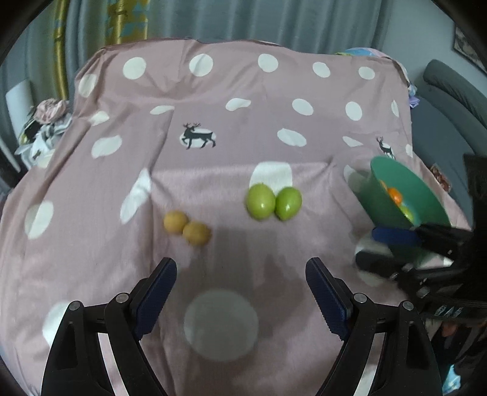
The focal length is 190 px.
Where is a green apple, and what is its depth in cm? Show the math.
Position in the image: (289, 199)
Edges: (275, 202), (301, 205)
Span in the image = sqrt((301 - 275)^2 + (205 - 202)^2) = 26 px
Actual span: about 3.3 cm
Depth = focal length * actual span / span in the image = 190 * 3.3 / 26 = 24.1 cm
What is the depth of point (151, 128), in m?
0.330
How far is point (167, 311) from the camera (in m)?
0.142
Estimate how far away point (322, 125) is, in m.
0.453
